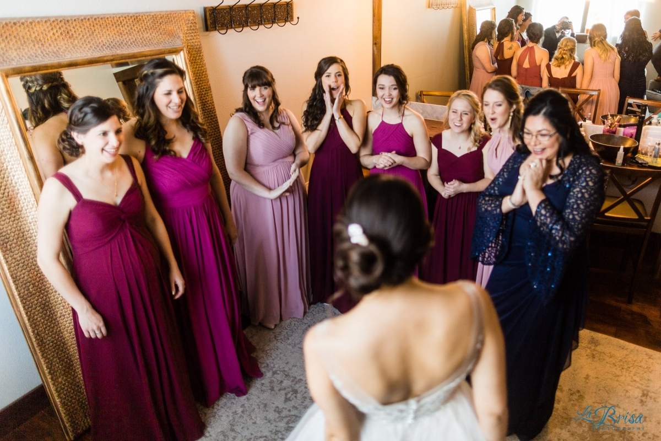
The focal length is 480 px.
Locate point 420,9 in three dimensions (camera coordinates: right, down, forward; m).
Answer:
(1.02, -2.40, 5.46)

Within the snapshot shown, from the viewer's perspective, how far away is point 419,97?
575cm

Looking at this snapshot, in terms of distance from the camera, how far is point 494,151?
99.7 inches

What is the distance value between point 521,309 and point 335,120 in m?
1.53

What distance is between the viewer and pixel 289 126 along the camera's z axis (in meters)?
2.77

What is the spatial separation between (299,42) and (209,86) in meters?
1.09

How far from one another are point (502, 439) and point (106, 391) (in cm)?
158

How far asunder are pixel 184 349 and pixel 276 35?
2.21 m

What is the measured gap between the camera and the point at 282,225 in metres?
2.88

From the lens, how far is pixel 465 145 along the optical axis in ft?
8.70

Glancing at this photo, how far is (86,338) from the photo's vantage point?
6.21 feet

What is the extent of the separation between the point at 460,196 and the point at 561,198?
3.15 ft

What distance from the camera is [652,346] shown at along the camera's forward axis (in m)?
2.84

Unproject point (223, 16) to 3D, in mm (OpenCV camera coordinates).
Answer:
(-639, -1220, 2883)

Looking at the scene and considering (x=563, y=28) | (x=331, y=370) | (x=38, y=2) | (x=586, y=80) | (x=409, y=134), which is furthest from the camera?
(x=563, y=28)

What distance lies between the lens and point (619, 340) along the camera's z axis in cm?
285

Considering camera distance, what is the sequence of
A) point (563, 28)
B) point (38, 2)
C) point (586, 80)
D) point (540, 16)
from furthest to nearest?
point (540, 16) → point (563, 28) → point (586, 80) → point (38, 2)

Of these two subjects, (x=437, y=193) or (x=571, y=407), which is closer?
(x=571, y=407)

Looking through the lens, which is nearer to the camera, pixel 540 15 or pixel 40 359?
pixel 40 359

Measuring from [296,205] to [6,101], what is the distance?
5.01ft

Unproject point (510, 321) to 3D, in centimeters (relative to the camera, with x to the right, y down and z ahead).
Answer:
(75, 42, 201)

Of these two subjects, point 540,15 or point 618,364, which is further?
point 540,15

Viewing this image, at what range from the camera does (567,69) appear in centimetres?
509
